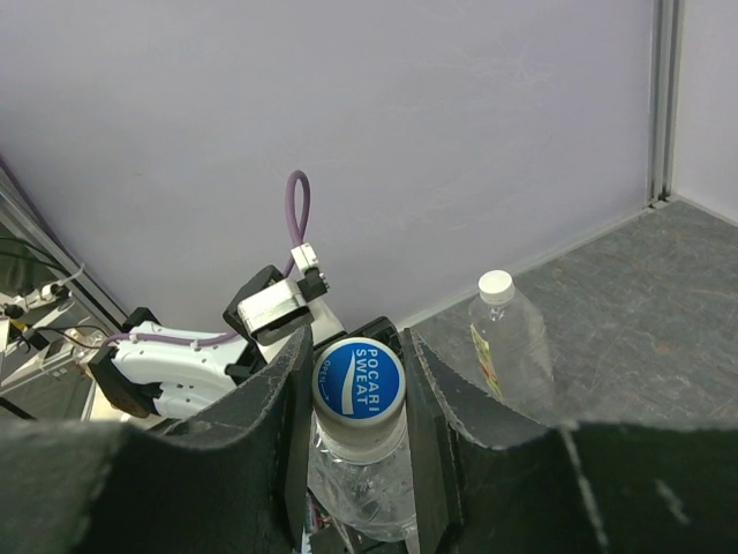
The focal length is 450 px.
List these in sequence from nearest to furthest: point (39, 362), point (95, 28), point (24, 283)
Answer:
point (95, 28)
point (24, 283)
point (39, 362)

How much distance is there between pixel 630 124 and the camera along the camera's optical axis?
820 mm

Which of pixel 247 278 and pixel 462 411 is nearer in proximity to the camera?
pixel 462 411

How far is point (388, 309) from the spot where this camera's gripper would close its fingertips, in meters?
0.76

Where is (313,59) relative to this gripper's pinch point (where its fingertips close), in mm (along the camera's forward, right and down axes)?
(481, -74, -328)

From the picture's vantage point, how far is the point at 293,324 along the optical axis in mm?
309

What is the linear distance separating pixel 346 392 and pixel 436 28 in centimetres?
66.7

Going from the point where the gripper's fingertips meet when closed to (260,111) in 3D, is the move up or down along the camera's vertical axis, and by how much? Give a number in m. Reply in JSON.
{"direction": "up", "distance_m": 0.261}

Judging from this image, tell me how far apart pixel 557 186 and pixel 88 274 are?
834 millimetres

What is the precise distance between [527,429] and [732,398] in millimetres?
664

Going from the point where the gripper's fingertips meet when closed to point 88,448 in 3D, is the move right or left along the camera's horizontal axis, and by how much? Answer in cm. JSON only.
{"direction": "left", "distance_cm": 1.9}

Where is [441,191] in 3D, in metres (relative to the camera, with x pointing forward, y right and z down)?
(0.797, 0.131, -0.154)

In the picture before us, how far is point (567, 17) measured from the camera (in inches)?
27.10

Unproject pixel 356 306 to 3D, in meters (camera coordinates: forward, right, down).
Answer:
(0.887, -0.020, 0.056)

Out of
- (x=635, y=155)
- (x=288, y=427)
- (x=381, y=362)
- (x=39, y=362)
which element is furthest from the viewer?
(x=39, y=362)

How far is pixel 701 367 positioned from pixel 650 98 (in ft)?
1.60

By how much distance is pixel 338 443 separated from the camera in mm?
130

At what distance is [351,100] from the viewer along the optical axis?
675 millimetres

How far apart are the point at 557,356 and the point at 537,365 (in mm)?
124

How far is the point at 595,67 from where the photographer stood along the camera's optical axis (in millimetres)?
744

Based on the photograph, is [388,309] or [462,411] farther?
[388,309]

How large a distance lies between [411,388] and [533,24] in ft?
2.48

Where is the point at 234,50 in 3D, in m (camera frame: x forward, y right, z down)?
(0.599, -0.177, -0.305)

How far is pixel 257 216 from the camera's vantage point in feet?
2.41

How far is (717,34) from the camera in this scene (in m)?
0.67

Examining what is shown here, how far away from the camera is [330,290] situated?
0.85m

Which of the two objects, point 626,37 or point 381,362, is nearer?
point 381,362
